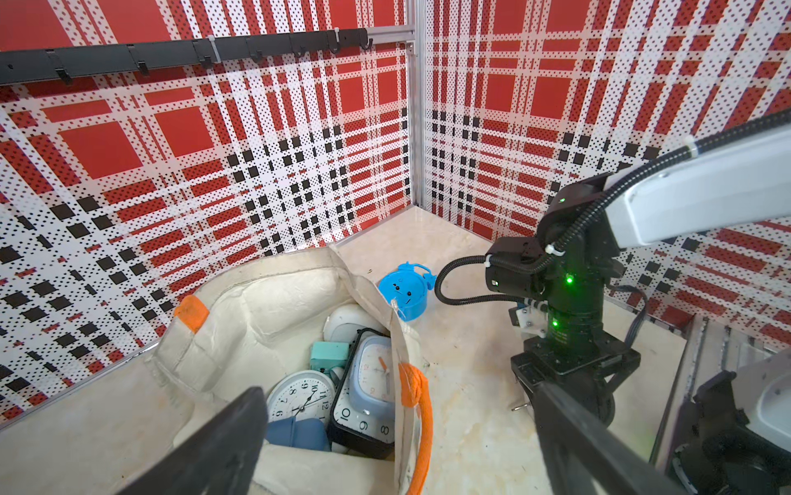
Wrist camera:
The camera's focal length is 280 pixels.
Q1. Tell me: left or right, which way does the small teal box seen at (327,353) have to move in this photo to be in line with the gripper?
A1. Right.

Q2. In the picture, do the jaws of the gripper sit to the left or to the right of the orange handle seen at (426,429)?
A2. Left.

Q3. Using the small teal box seen at (327,353) as the origin, is the black square clock seen at (363,428) up or down along the image's vertical axis?
A3. Down.

Q4. Quick check: is the pale blue square clock seen at (373,373) left or right of the hand in the frame?
A4. Left.

Q5. Does the hand show up to the right of the black square clock seen at (363,428) in the frame?
A5. Yes.

Q6. So to get the orange handle seen at (426,429) to the small teal box seen at (327,353), are we moving it closer to the camera or farther from the camera?
A6. Farther.

Q7. After a forward step of 0.4 m, would the gripper's fingertips sit short of the pale blue square clock seen at (373,373)?
A7. No.

